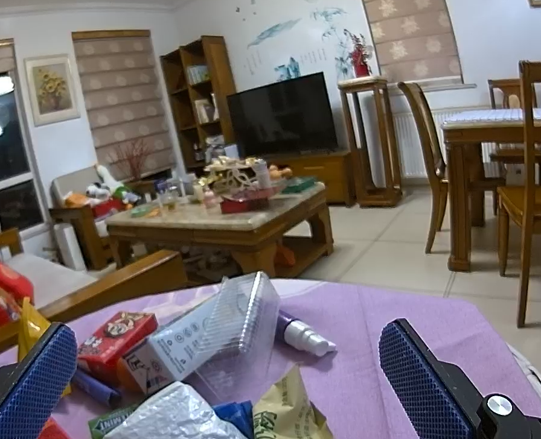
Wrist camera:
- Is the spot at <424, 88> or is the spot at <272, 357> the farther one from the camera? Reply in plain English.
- I think the spot at <424, 88>.
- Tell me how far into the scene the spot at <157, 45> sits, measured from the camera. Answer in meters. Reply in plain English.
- 4.33 m.
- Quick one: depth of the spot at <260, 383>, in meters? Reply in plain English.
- About 0.27 m from the camera.
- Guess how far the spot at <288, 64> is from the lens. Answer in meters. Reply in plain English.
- The camera is 3.87 m from the spot at <288, 64>.
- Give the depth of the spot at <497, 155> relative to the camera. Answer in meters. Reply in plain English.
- It's about 2.44 m away.
